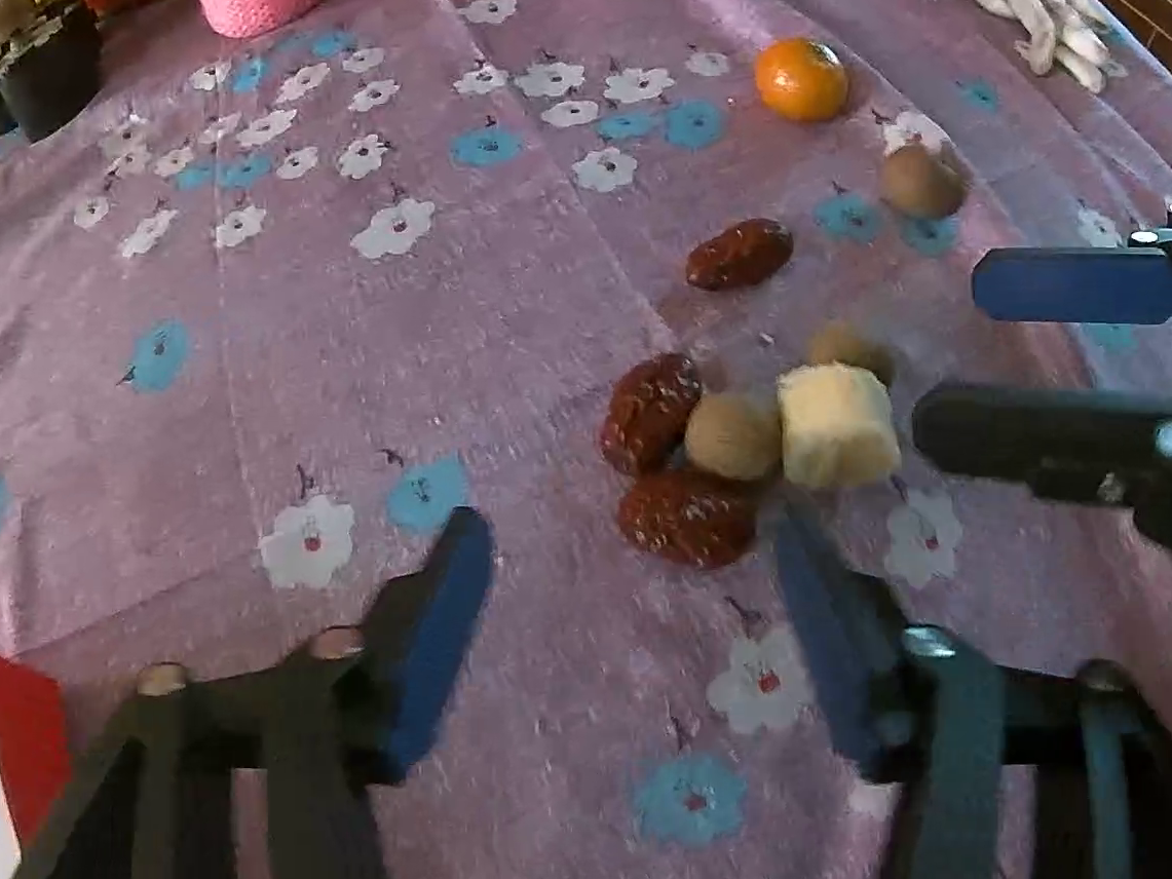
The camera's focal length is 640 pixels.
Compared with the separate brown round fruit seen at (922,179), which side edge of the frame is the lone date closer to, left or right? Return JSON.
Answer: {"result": "left"}
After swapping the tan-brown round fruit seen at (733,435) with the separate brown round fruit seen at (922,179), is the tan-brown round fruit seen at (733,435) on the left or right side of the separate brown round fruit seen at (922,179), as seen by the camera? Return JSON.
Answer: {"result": "right"}
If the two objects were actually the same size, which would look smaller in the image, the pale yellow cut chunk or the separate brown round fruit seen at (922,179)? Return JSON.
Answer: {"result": "the separate brown round fruit"}
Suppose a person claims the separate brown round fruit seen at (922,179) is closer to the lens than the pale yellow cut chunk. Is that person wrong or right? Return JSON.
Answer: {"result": "wrong"}
